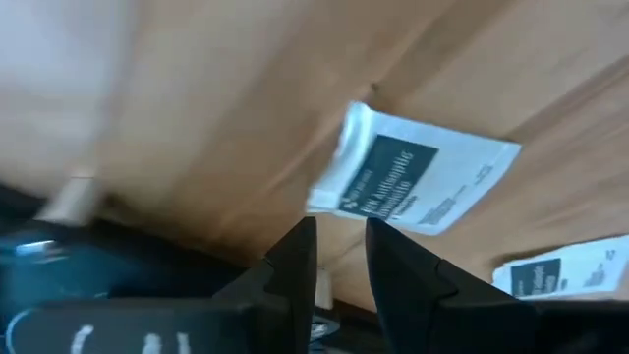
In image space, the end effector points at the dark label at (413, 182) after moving up.
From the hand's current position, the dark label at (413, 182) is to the right.
